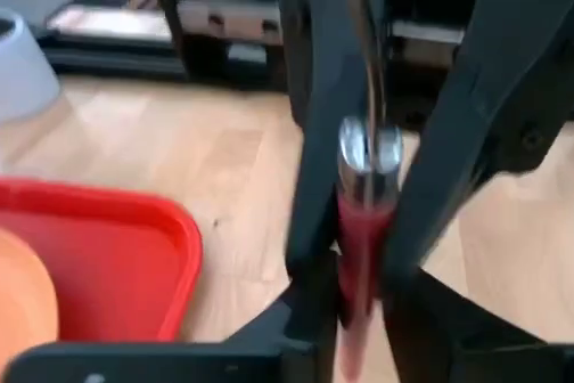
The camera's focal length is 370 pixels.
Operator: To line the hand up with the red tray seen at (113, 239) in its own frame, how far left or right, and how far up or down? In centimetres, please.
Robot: Go 17.3 cm left and 6.4 cm down.
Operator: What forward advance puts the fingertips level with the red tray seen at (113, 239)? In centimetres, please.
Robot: Something like 16.2 cm.
